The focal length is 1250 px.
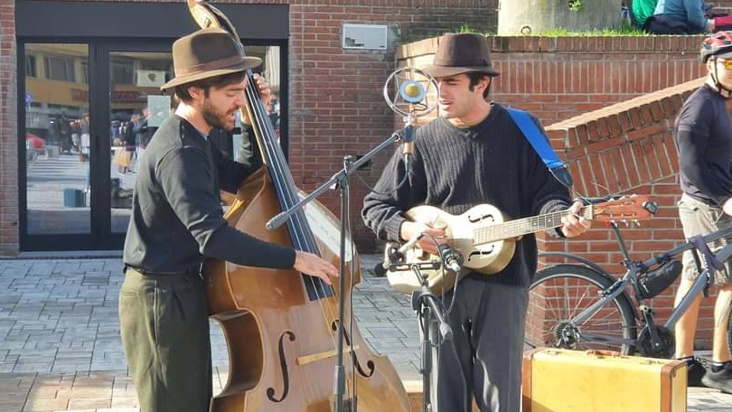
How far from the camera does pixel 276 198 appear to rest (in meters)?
4.80

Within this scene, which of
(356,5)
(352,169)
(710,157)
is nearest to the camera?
(352,169)

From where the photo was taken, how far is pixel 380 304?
10554 millimetres

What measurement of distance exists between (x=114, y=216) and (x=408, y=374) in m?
8.19

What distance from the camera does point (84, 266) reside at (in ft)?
42.5

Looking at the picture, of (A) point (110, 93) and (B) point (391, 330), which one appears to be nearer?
(B) point (391, 330)

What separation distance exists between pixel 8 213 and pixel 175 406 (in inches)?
371

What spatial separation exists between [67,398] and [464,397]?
3062 millimetres

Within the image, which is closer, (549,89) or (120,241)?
(549,89)

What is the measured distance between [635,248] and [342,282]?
4357 millimetres

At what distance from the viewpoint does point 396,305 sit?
10.5m

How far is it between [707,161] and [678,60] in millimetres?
3834

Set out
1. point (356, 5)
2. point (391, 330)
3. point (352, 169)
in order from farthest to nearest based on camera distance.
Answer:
point (356, 5) → point (391, 330) → point (352, 169)

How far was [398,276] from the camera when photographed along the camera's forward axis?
16.8 feet

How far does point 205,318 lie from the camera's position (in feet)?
15.4

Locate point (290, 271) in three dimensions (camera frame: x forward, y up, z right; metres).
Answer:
(4.70, -0.25, -0.28)

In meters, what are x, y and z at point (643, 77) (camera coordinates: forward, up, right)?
(10.49, 1.09, 2.35)

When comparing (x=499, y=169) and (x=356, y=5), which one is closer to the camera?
(x=499, y=169)

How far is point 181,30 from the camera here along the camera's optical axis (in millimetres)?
13499

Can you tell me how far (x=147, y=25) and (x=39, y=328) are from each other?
194 inches

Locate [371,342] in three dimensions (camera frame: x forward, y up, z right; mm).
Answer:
(8729, -954, 41)

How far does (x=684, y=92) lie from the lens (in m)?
8.19

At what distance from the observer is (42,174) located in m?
13.9
